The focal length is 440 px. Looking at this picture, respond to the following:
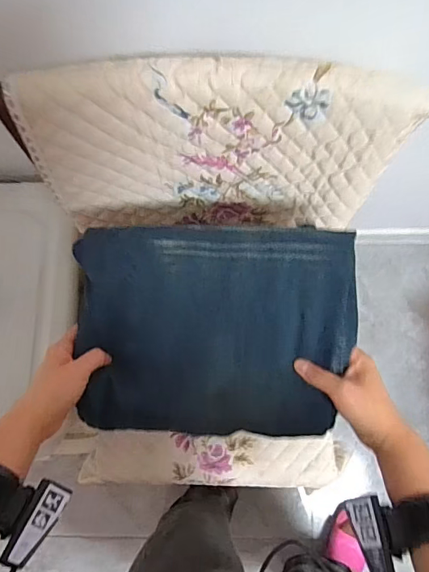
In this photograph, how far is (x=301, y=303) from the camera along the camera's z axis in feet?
1.490

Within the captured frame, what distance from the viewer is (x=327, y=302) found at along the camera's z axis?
445 mm

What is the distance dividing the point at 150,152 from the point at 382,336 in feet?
3.178

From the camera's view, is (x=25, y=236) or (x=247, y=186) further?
(x=25, y=236)

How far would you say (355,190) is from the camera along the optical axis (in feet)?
1.651

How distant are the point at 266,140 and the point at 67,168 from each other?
223mm

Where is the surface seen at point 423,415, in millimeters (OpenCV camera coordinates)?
(564, 350, 1177)

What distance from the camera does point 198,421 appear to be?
44.8cm

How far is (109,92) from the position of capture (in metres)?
0.414

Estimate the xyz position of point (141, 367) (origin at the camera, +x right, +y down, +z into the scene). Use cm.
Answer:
(-7.7, 8.6, 45.9)

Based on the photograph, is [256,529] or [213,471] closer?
[213,471]

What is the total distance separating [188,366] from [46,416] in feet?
0.471

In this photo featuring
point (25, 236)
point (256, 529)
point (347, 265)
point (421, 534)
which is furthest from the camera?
point (256, 529)

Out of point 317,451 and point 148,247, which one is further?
point 317,451

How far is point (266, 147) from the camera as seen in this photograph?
48.0 centimetres

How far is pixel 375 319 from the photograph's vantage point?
1.245 meters

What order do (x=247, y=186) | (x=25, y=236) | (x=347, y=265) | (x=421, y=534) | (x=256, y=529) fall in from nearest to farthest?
(x=421, y=534) → (x=347, y=265) → (x=247, y=186) → (x=25, y=236) → (x=256, y=529)

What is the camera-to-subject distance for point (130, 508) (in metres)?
1.145

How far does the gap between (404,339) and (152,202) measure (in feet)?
3.010

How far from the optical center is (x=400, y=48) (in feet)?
4.086

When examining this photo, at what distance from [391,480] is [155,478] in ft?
1.533

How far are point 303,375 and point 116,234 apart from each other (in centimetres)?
24.8

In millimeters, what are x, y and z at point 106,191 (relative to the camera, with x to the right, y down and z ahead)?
(-133, -117, 540)
